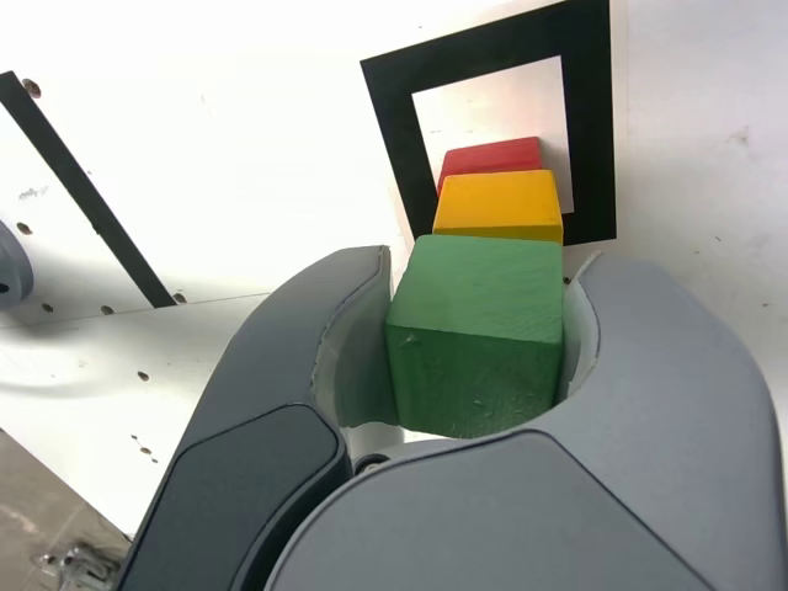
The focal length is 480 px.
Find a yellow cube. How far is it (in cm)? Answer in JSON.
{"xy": [499, 203], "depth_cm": 15.9}
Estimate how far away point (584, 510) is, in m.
0.053
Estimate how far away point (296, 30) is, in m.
0.199
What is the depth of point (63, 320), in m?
0.350
